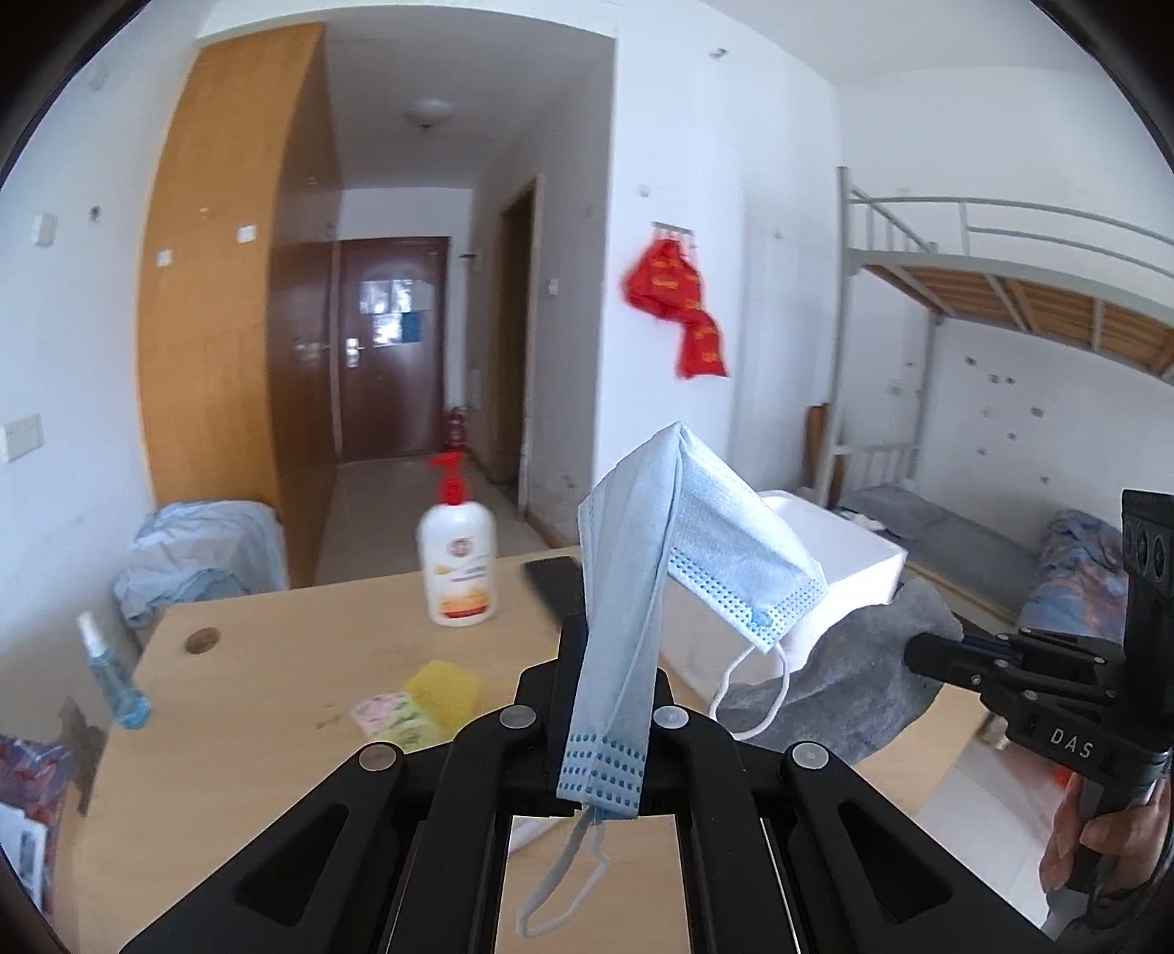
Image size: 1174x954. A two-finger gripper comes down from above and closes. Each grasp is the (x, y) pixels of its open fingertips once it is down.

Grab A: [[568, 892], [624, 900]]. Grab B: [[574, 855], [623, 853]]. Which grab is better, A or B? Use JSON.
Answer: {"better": "B", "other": "slips"}

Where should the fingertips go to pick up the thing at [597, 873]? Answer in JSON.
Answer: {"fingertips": [[572, 862], [626, 866]]}

